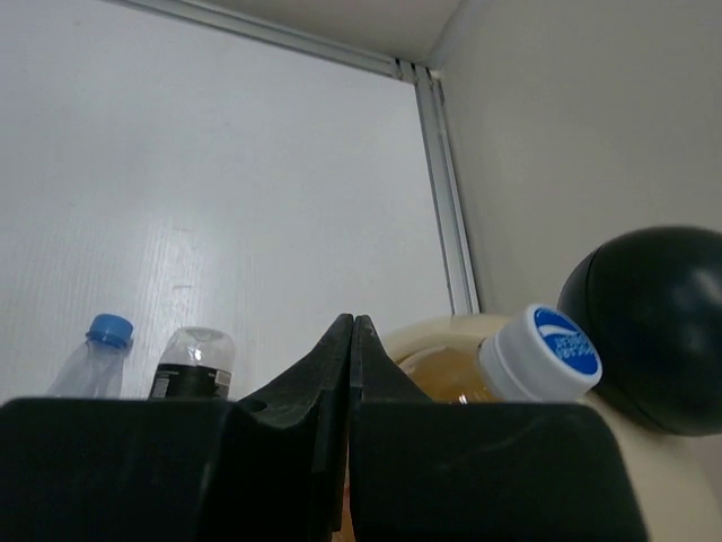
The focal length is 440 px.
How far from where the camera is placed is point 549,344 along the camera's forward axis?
127 millimetres

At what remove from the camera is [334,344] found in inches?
4.40

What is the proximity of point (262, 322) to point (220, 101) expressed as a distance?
0.291 metres

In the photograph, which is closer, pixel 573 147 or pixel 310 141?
pixel 573 147

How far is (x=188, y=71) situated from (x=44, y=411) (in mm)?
614

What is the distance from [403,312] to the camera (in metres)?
0.535

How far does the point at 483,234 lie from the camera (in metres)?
0.602

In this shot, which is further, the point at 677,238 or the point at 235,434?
the point at 677,238

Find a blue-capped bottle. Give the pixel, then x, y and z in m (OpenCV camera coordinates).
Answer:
[540,356], at (0.048, 0.025, 0.125)

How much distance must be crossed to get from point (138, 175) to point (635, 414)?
1.608 ft

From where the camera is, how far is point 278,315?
1.544 feet

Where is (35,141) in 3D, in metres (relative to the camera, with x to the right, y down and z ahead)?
(-0.339, -0.127, 0.442)

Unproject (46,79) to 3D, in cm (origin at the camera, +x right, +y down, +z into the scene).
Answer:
(-35.1, -20.3, 47.3)

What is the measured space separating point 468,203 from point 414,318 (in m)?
0.207

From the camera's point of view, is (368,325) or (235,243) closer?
(368,325)

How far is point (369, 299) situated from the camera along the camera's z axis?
524mm

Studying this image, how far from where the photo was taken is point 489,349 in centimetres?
14.0

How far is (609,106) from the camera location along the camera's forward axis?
1.414ft
